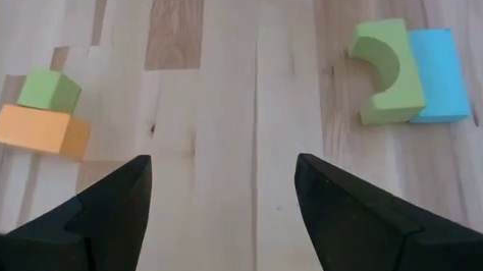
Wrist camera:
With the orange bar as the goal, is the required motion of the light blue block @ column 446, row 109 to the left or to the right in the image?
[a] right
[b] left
[b]
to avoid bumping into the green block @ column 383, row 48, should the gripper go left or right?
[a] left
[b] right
[a]
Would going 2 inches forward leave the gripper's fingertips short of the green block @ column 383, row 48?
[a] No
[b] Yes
[b]
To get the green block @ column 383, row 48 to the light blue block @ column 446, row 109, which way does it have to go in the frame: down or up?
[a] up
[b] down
[b]
